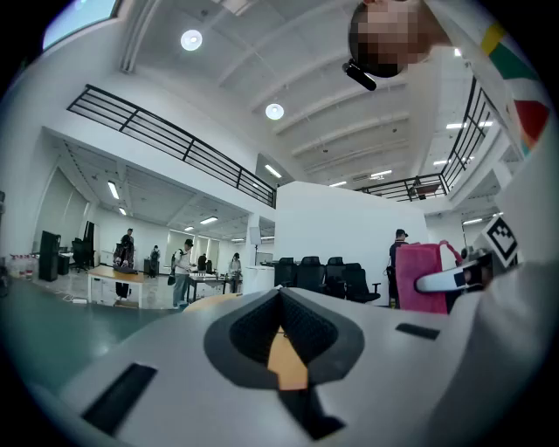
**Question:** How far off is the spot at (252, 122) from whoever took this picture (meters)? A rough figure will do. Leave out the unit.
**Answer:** 4.3

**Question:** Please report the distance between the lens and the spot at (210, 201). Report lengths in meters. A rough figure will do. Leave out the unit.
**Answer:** 3.5

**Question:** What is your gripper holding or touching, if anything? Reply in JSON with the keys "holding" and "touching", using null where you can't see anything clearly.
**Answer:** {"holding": null, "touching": null}

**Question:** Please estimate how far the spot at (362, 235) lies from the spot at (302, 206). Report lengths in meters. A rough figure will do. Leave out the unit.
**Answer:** 2.0

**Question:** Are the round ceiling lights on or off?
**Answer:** The round ceiling lights are on.

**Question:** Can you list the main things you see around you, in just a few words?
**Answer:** People, tables, black office chairs, balcony railings, ceiling lights, something pink

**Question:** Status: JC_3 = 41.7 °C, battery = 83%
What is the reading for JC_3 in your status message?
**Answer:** JC_3 reads 41.7 °C.

